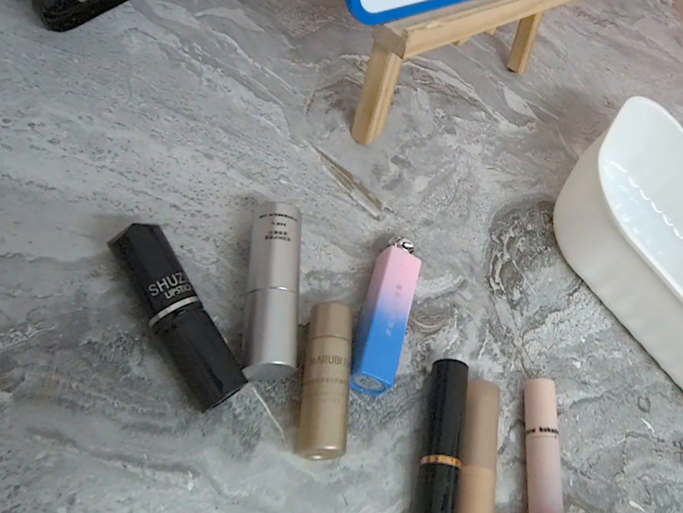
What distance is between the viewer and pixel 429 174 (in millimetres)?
373

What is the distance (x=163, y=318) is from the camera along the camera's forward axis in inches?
10.24

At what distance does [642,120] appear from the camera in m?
0.424

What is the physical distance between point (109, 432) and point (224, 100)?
0.523 feet

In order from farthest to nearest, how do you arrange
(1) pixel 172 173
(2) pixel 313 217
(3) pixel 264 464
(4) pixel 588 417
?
1. (4) pixel 588 417
2. (2) pixel 313 217
3. (1) pixel 172 173
4. (3) pixel 264 464

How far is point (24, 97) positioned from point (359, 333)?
17.2cm

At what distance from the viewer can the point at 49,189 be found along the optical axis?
28.0 centimetres

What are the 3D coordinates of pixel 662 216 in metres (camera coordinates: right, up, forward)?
(0.281, 0.031, 0.471)

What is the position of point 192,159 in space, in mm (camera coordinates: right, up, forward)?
(-67, 45, 312)

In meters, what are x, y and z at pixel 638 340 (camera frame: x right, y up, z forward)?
(0.210, -0.058, 0.389)

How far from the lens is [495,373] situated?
1.087 ft

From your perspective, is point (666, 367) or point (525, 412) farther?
point (666, 367)

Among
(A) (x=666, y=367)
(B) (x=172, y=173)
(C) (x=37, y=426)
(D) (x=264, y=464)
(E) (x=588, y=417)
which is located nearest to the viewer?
(C) (x=37, y=426)

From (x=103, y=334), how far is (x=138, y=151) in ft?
0.268

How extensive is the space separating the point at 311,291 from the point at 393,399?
0.065m

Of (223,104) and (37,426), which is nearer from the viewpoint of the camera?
(37,426)

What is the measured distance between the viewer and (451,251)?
355 mm

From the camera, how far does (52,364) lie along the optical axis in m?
0.256

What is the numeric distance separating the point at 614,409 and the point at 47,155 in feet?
1.087

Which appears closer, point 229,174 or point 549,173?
point 229,174

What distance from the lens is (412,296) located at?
0.309 m

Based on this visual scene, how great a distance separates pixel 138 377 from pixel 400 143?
0.627ft

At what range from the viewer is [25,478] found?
0.239 metres
